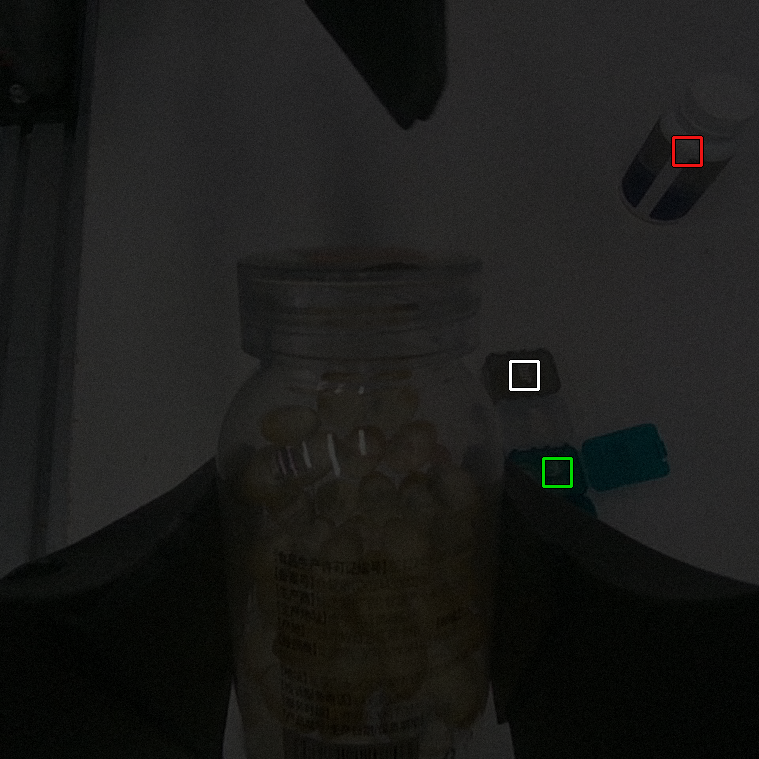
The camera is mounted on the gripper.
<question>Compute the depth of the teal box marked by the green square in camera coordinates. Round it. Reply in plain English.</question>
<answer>The teal box marked by the green square sits 0.32 m from the camera.</answer>
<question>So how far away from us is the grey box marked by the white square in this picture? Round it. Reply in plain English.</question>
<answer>Seen from the camera, the grey box marked by the white square lies at a depth of 0.34 m.</answer>
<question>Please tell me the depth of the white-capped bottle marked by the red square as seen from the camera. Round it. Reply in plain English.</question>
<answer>The distance between the lens and the white-capped bottle marked by the red square is 0.37 m.</answer>
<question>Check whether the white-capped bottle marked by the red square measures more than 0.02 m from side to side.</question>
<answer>Yes</answer>
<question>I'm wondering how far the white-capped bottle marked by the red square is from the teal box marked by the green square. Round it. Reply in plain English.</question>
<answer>In the real scene, the teal box marked by the green square and the white-capped bottle marked by the red square are separated by 0.21 m, point to point.</answer>
